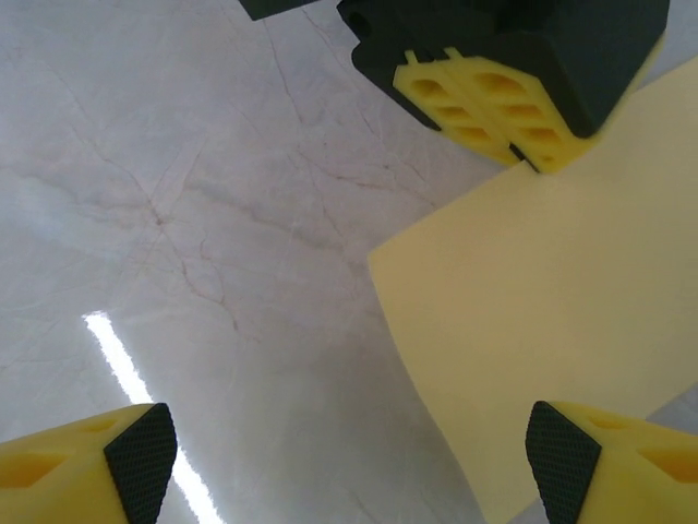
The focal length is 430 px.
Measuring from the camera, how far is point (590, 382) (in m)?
0.145

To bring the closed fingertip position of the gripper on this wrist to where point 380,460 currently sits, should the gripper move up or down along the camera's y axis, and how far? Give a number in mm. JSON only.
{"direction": "down", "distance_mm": 31}

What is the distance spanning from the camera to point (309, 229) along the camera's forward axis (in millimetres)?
161

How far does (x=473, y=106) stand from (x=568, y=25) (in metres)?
0.033

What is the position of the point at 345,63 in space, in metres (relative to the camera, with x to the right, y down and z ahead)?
(0.001, -0.082, 0.174)

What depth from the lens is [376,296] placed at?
0.154 m

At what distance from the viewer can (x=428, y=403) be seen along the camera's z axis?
0.479ft

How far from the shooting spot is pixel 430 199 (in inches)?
6.34

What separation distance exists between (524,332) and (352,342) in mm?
60

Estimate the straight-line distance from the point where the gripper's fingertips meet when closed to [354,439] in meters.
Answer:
0.057

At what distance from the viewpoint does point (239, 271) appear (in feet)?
0.519

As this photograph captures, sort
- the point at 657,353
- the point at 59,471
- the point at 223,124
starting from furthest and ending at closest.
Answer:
the point at 223,124 > the point at 657,353 > the point at 59,471

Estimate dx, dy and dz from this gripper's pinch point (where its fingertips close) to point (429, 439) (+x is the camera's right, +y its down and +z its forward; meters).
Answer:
(0.027, 0.024, 0.051)

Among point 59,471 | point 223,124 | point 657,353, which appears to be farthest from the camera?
point 223,124

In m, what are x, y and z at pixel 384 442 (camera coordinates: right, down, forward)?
(0.014, 0.060, 0.144)

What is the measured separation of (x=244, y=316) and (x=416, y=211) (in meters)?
0.074

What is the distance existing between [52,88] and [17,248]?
0.069m

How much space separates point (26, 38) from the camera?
183mm

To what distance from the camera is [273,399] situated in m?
0.148

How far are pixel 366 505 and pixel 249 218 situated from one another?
108 millimetres

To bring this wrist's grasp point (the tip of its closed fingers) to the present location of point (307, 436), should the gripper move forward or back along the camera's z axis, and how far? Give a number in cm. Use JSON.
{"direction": "forward", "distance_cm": 5.3}

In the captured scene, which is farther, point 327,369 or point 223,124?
point 223,124

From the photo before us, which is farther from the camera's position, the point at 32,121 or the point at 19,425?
the point at 32,121

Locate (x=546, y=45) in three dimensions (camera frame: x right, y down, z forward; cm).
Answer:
(3.5, -3.7, 7.3)

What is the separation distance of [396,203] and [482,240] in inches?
1.35

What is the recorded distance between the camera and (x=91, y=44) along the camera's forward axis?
0.182 m
